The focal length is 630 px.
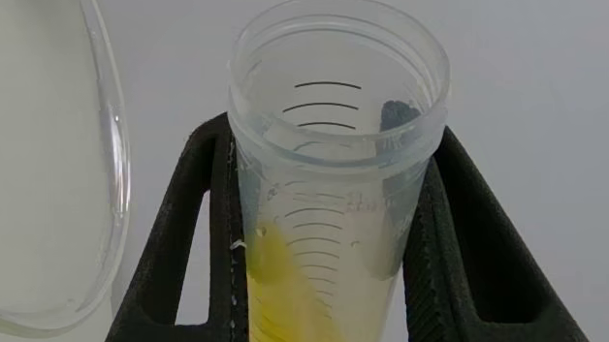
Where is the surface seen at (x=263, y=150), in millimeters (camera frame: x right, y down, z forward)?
(-7, -3, 99)

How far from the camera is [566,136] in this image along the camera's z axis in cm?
35.0

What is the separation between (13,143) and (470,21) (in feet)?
0.838

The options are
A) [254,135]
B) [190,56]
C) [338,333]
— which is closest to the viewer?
[254,135]

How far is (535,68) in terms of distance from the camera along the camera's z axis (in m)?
0.358

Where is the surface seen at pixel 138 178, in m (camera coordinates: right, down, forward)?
(-0.101, 0.005, 0.376)

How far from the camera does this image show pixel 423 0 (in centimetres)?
37.4

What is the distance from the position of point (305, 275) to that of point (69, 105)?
0.910 ft

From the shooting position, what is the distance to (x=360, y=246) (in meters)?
0.108

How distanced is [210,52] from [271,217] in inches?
11.51

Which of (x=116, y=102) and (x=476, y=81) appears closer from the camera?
(x=476, y=81)

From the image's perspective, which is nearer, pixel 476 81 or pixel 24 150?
pixel 24 150

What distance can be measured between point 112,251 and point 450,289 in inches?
12.21

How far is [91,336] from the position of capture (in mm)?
321

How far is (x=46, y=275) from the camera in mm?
286

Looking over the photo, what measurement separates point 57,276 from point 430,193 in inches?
9.37

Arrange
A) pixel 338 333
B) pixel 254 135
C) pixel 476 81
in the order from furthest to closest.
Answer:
1. pixel 476 81
2. pixel 338 333
3. pixel 254 135

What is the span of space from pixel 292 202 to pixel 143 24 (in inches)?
12.70

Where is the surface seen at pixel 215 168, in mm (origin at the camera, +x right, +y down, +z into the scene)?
(-17, -1, 116)

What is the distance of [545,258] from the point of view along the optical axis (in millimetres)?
342

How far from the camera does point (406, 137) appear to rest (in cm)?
9.7

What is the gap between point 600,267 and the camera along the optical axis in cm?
33.7
